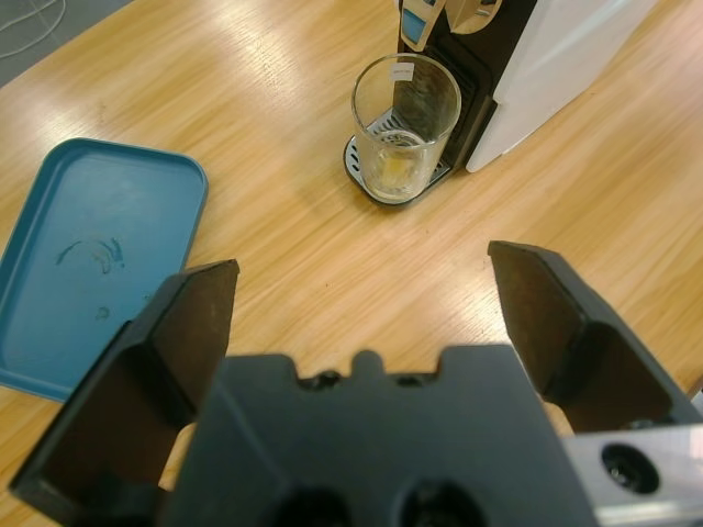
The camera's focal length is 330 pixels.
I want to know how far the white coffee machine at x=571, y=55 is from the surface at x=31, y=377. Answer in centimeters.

50.2 cm

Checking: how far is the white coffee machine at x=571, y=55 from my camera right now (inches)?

8.5 in

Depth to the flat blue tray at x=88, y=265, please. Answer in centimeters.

30.4 cm

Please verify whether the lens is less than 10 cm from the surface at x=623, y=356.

Yes

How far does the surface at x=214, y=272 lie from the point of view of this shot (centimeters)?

10.4 cm

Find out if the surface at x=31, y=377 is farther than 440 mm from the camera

No

